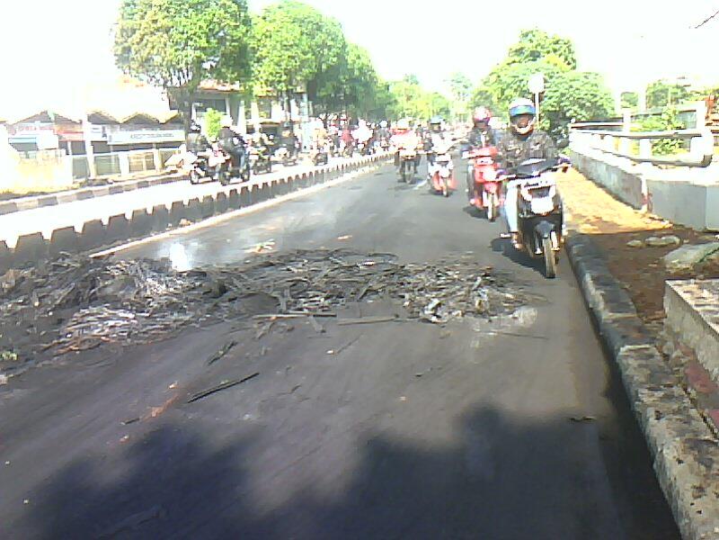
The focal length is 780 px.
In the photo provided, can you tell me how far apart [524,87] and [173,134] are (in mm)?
18927

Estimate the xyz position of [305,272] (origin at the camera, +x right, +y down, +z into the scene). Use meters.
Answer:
(-0.60, 0.02, 8.66)

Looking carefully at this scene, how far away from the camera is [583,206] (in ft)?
46.2

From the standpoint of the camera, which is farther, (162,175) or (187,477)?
(162,175)

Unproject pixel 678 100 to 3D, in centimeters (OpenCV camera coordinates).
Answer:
(1797, -956, 4409)

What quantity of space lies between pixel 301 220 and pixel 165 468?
1092cm

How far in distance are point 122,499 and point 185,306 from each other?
387 cm

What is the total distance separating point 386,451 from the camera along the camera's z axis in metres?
3.95

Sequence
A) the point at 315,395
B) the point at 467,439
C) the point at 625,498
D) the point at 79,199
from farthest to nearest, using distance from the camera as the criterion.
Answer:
the point at 79,199 > the point at 315,395 > the point at 467,439 > the point at 625,498

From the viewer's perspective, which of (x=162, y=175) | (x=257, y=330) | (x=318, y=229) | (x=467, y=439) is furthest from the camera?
(x=162, y=175)

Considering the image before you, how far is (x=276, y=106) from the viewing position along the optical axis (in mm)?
75188

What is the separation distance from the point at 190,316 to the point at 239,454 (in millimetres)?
3191

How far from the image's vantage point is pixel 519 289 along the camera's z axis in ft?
24.8

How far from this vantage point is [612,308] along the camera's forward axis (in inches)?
243

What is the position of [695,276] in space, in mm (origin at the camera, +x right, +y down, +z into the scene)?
(3075, 62, 7160)

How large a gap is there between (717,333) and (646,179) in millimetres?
9128

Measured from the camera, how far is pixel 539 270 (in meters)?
8.55

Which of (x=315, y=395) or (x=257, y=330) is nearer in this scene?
(x=315, y=395)

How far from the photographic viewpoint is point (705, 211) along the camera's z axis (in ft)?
31.8

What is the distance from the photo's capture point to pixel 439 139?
643 inches

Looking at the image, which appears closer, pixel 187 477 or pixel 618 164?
pixel 187 477

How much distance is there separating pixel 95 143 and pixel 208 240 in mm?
29285

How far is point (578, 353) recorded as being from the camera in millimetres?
5570
